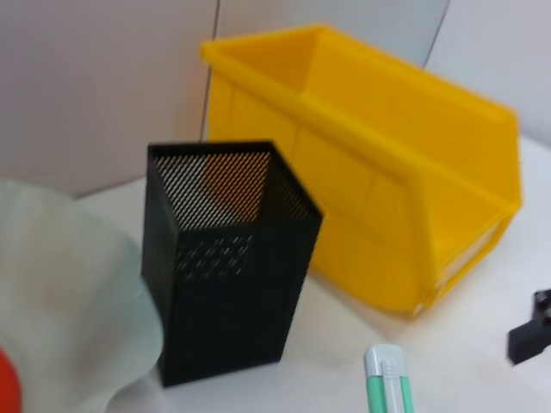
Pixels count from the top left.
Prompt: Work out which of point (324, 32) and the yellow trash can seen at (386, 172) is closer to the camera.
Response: The yellow trash can seen at (386, 172)

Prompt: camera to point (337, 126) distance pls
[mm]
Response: 310 mm

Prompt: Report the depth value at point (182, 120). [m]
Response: 0.434 m

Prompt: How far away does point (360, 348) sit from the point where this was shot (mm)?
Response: 333 mm

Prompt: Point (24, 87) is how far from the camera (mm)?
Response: 322 mm

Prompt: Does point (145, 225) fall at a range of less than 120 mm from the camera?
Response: No

